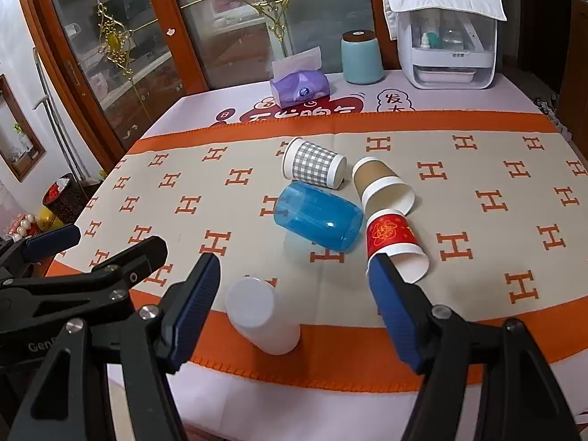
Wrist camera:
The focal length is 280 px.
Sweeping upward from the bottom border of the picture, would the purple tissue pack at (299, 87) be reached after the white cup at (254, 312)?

yes

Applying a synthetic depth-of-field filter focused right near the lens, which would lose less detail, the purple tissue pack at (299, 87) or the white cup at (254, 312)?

the white cup

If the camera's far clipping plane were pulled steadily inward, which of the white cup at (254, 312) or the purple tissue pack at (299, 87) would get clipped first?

the purple tissue pack

